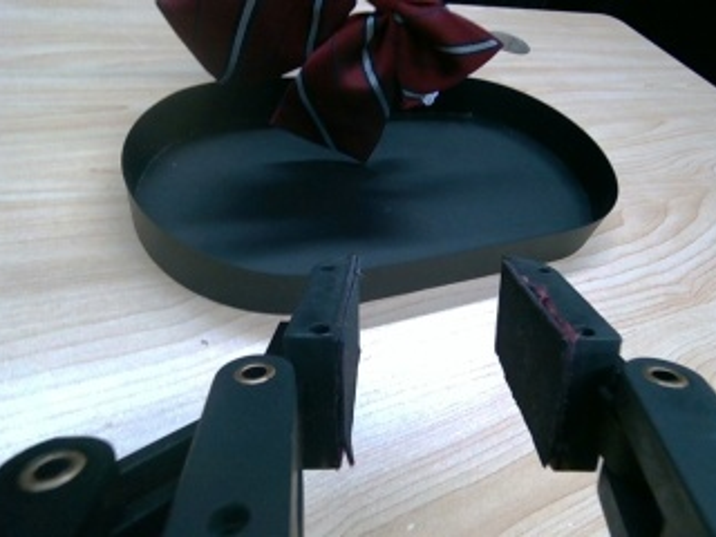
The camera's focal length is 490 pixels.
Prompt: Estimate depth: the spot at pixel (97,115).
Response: 29.4 centimeters.

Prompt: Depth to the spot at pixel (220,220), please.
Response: 25.6 centimeters.

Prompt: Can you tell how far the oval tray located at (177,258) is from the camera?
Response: 21.5 centimeters.

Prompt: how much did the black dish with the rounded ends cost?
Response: i can't tell its price from a photo.

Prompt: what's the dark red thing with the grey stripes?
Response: looks like a bow tie

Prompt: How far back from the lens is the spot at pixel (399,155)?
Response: 32.3 centimeters.

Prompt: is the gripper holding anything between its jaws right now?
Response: no, nothing

